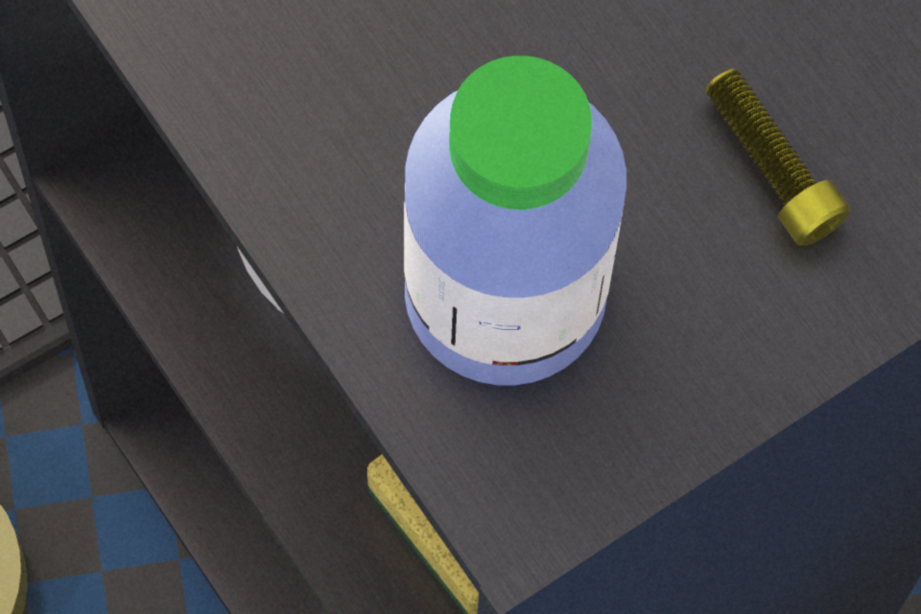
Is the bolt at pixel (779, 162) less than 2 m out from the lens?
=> Yes
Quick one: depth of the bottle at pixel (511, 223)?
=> 0.69 m
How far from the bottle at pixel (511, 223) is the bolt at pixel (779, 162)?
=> 0.11 m
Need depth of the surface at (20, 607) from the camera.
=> 1.31 m
